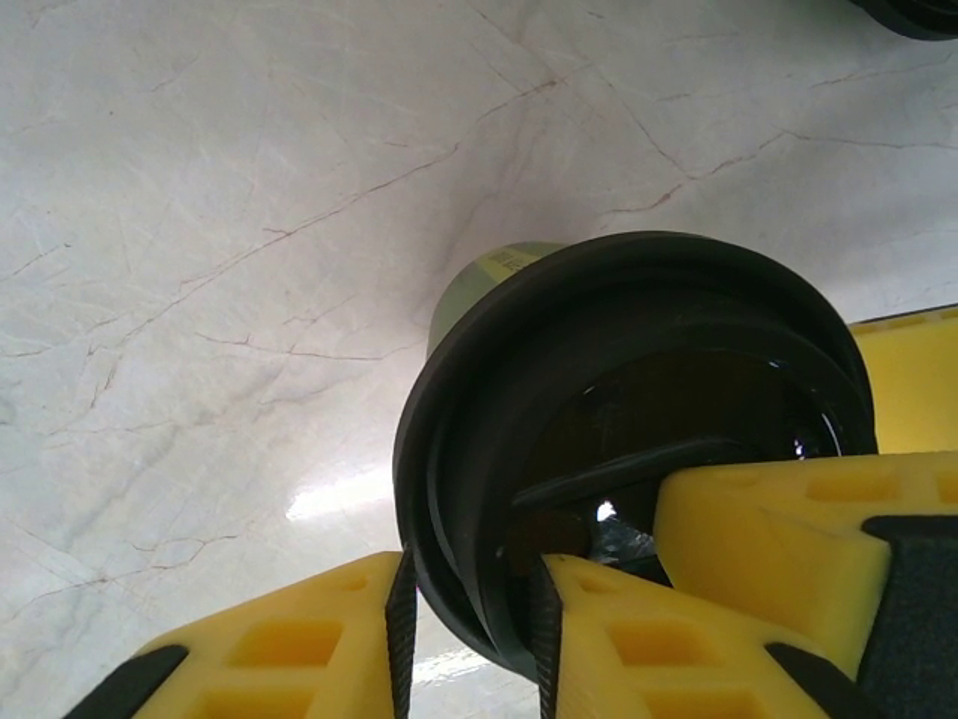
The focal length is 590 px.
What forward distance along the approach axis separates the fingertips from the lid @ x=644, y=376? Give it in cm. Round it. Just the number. 1
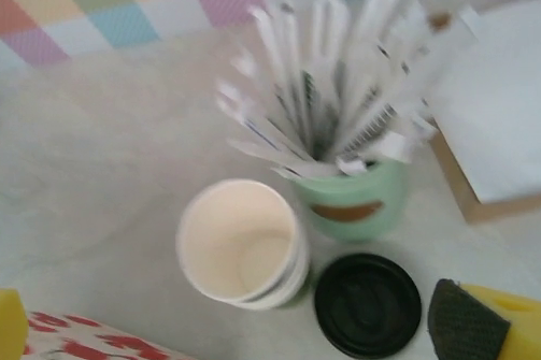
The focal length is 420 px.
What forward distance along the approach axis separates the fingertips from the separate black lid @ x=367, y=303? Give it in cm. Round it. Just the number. 21
